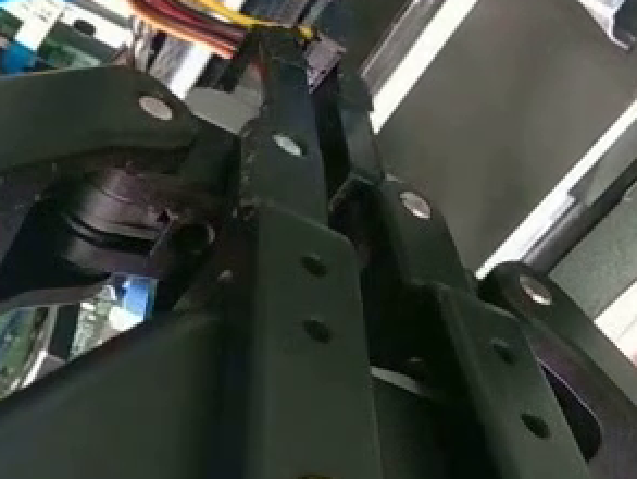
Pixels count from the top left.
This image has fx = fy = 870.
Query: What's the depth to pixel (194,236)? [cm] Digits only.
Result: 11.3
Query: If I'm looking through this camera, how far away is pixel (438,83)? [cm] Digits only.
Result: 30.6
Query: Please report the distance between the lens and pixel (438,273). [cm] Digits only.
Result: 11.5
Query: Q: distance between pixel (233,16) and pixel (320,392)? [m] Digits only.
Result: 0.107
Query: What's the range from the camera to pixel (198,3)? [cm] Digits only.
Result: 16.5
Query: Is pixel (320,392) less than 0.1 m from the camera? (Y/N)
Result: Y
